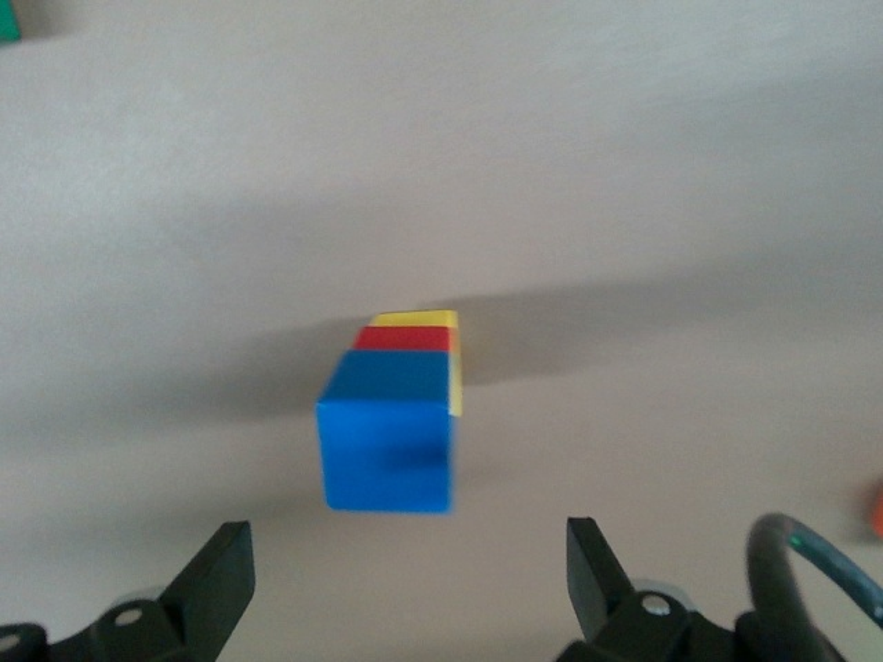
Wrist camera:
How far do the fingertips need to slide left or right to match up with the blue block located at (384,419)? Maybe 11 mm left.
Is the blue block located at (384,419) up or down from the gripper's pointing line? Shift up.
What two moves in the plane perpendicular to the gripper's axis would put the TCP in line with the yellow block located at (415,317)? Go 5 mm left and 50 mm up.
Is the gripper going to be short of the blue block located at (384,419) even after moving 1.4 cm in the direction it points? Yes
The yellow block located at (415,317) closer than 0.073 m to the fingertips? No
